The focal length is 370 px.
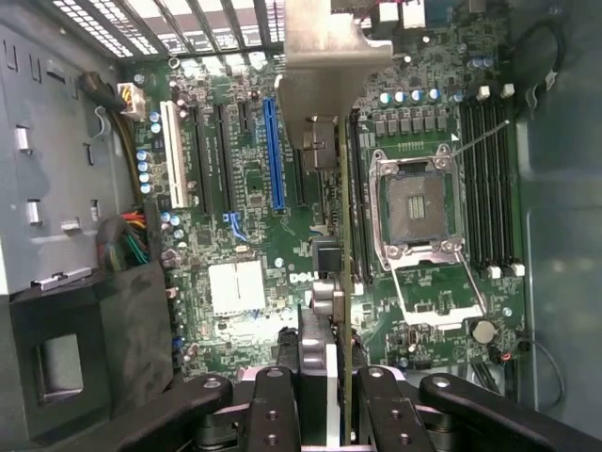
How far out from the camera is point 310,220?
0.316 meters

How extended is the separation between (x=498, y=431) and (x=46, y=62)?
0.278 m

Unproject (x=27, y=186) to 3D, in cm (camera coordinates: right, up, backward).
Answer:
(-14.4, 2.3, -19.3)

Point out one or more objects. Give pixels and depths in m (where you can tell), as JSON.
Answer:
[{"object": "CPU socket", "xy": [419, 201], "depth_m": 0.315}, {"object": "gpu", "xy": [320, 160]}, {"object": "motherboard", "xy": [245, 283], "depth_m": 0.312}]

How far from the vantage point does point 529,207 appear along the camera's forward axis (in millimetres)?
310

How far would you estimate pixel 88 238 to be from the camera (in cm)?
24.3

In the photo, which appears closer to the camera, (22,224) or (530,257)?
(22,224)

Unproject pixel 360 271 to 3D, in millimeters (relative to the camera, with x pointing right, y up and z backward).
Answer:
(52, -35, -318)

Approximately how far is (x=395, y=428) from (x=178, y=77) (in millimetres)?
309

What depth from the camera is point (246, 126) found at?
0.302 meters

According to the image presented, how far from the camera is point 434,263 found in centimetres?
31.9

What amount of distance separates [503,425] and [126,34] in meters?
0.304

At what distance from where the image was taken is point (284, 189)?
1.028ft

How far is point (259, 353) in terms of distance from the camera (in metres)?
0.323

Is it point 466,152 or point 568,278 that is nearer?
point 568,278

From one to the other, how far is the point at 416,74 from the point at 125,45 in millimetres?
230

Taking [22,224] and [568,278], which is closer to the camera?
[22,224]

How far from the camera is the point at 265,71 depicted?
30.8 cm
